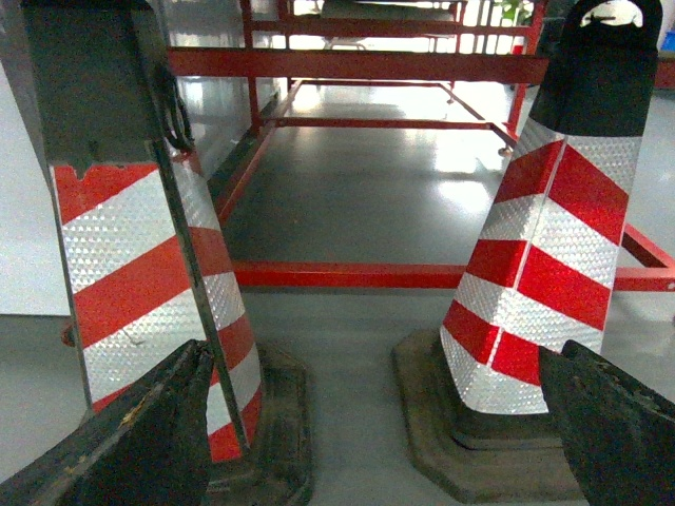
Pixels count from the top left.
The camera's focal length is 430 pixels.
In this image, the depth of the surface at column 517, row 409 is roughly 641 mm.
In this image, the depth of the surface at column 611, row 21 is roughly 458 mm.
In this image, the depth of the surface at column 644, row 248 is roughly 997 mm.
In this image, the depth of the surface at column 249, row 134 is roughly 1971 mm.
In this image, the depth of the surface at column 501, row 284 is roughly 574 mm.
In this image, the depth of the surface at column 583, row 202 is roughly 507 mm.
